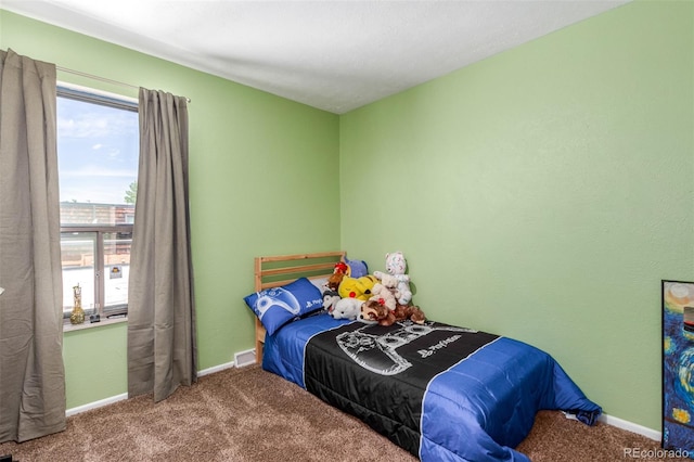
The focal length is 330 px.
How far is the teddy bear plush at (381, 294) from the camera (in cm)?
282.8
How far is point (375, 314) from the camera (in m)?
2.674
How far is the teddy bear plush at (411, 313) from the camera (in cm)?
279.1
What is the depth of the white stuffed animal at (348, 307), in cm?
280.1
